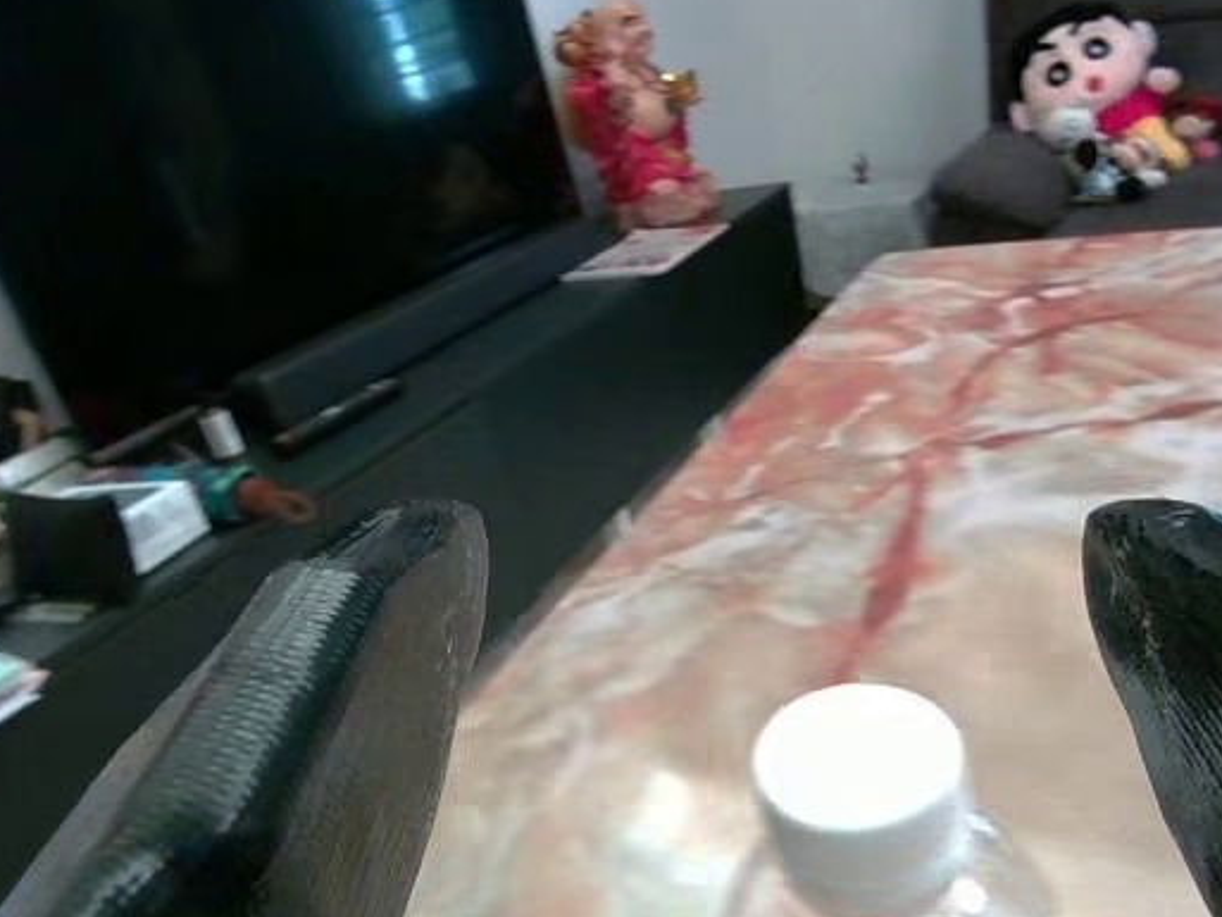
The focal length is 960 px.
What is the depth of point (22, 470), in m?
1.030
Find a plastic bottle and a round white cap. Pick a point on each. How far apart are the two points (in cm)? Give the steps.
Plastic bottle: pixel (889, 913), depth ≈ 13.0 cm
Round white cap: pixel (858, 760), depth ≈ 13.1 cm
Offset in the image plane ≈ 2.1 cm
Depth offset = 13.1 − 13.0 = 0.1 cm
Total distance = √(offset in the image plane² + depth offset²) = √(2.1² + 0.1²) = 2.1 cm
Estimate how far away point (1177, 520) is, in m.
0.088
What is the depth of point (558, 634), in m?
0.416
